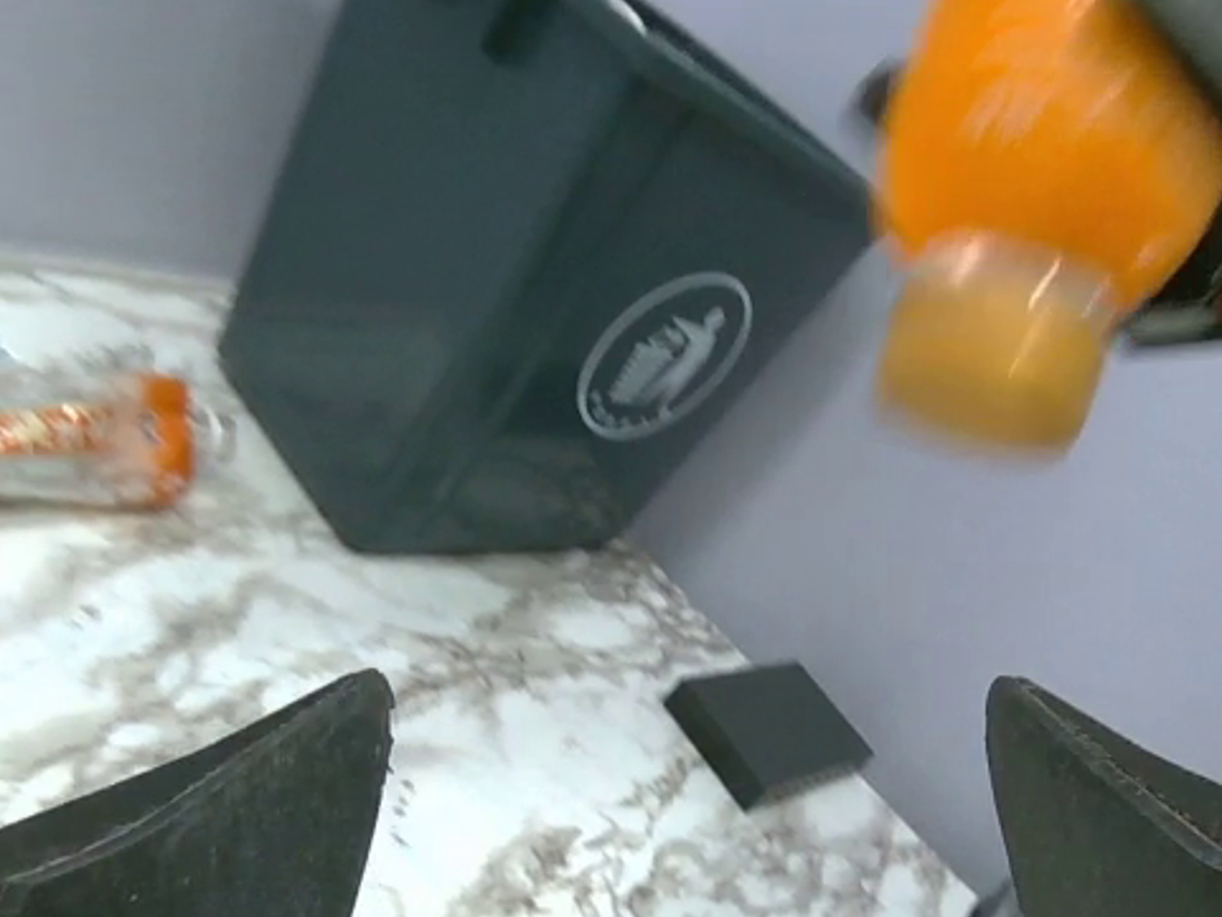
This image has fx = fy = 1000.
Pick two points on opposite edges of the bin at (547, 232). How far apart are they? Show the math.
Actual size: about 31.9 cm
Edges: (304, 112), (696, 436)
Size in the image = sqrt((696 - 304)^2 + (436 - 112)^2) = 509 px
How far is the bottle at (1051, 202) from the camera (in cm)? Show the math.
Actual size: about 5.9 cm
Edges: (885, 133), (1185, 258)
Size in the image = sqrt((1185 - 885)^2 + (258 - 133)^2) = 325 px
Depth = focal length * actual size / size in the image = 1000 * 5.9 / 325 = 18.2 cm
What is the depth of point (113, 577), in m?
0.485
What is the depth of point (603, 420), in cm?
64.4
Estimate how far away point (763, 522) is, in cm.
84.4
